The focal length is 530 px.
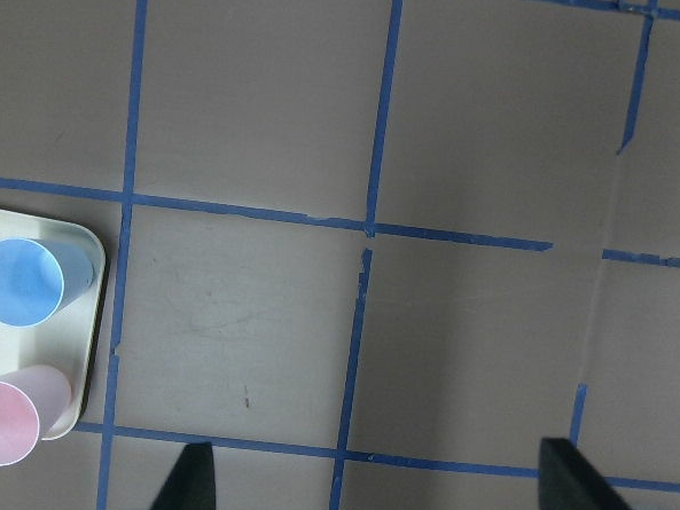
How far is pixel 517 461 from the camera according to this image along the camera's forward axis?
0.56 meters

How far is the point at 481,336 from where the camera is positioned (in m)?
0.54

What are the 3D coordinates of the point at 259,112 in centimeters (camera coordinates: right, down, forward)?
(-7.7, -13.7, 51.2)

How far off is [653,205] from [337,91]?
1.095ft

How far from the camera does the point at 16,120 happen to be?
1.655ft

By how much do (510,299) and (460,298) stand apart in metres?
0.05

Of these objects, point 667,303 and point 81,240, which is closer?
point 81,240

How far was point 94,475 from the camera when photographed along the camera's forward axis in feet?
1.79

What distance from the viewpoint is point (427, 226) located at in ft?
1.74

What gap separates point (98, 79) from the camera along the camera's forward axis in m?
0.50

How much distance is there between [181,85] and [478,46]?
286mm

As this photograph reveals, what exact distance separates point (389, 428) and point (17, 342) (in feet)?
1.26

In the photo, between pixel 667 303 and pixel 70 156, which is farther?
pixel 667 303

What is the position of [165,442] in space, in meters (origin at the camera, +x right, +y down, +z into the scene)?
(-0.180, 0.194, 0.544)

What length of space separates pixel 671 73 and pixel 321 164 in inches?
13.85

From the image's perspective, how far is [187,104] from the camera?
509mm

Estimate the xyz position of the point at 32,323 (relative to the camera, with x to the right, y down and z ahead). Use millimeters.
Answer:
(-259, 58, 443)

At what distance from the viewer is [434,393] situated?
0.55 m

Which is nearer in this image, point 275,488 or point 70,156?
point 70,156

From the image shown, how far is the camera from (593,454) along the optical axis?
0.56m

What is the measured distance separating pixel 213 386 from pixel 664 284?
1.543 feet
